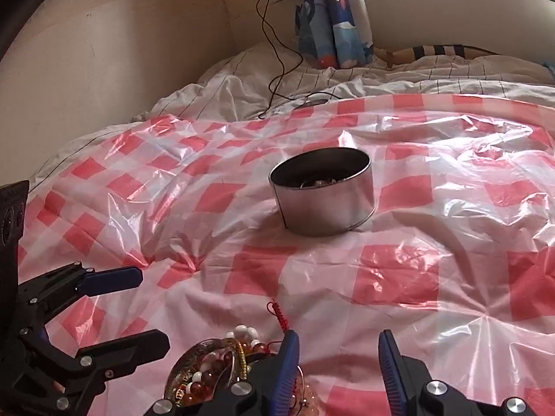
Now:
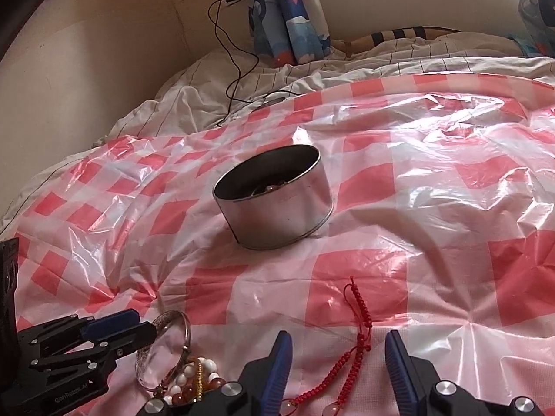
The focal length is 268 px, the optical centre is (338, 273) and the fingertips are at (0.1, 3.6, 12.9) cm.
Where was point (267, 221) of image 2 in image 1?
[318, 212]
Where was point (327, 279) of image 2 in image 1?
[372, 266]
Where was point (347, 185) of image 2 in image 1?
[388, 189]
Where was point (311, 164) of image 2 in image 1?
[363, 167]
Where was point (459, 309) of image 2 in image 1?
[478, 304]
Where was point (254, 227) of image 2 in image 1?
[306, 215]
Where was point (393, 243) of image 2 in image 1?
[429, 243]
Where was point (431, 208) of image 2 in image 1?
[462, 218]
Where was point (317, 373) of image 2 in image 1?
[358, 341]
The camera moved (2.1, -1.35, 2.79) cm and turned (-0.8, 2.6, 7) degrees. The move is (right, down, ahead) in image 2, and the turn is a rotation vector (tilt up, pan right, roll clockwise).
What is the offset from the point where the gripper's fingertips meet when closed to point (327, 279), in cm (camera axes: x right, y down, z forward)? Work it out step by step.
Same point in image 1: (372, 266)
Lens distortion: small
Without the rotation = (372, 266) rotated by (0.8, -2.6, -7) degrees = (358, 259)
Shift in x = 358 - 327 = 31 px
Pixels from centre = 358 - 338 = 20 px
Depth = (focal length * move right - pixels from centre * move ahead) / shift = (268 * 2.1 - 20 * 2.79) / 31 = (562.8 - 55.8) / 31 = 507 / 31 = 16.4 cm
Right of the camera = (x - centre x) * depth / focal length = (327 - 338) * 16.4 / 268 = -0.7 cm
Down from the camera = (y - centre y) * depth / focal length = (279 - 273) * 16.4 / 268 = 0.4 cm
From the fingertips = (right, down, depth) - fingertips = (-0.7, 0.4, 16.4) - (0.1, 3.6, 12.9) = (-0.8, -3.2, 3.5) cm
Between the fingers? no
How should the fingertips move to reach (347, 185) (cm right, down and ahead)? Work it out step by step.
Same point in image 1: (388, 189)
Lens distortion: too large to triangulate
Estimated depth ≈ 24.2 cm
Right of the camera ≈ 0.8 cm
Down from the camera ≈ -8.3 cm
From the fingertips = (right, down, depth) - fingertips = (0.8, -8.3, 24.2) - (0.1, 3.6, 12.9) = (0.7, -11.9, 11.3) cm
Between the fingers? no
